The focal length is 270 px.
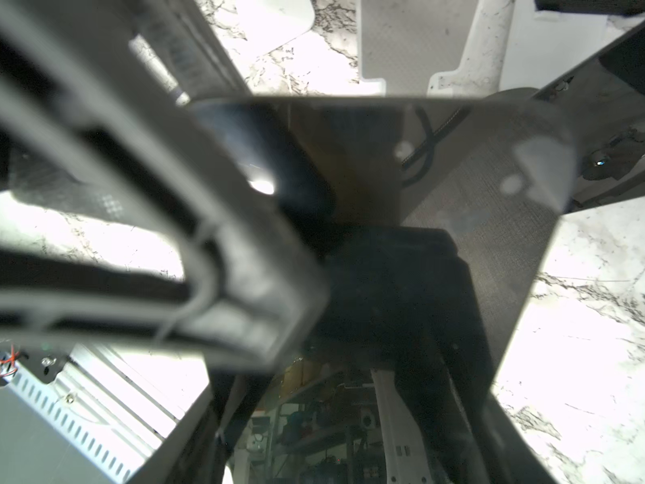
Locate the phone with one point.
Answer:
(467,201)

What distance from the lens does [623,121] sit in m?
0.128

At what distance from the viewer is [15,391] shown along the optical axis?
339 mm

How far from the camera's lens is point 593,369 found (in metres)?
0.236

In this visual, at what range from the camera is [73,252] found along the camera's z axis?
0.310m

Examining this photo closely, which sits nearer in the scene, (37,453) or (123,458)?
(123,458)

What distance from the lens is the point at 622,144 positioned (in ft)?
0.436

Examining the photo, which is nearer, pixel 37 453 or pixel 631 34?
pixel 631 34

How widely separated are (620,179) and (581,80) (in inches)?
2.10

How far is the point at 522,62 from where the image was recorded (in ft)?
0.705

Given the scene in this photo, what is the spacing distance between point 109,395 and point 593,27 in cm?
56.9

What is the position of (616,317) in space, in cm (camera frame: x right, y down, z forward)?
(24.3, 5.8, 22.9)

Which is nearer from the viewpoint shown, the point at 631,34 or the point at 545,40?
the point at 631,34

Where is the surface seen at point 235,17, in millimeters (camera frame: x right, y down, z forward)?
(-84, -203, 253)

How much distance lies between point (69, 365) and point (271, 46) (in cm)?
40.7

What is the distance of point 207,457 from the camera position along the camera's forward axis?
6.2 centimetres

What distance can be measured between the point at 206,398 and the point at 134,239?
289 mm

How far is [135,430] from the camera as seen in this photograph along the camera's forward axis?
0.316 m
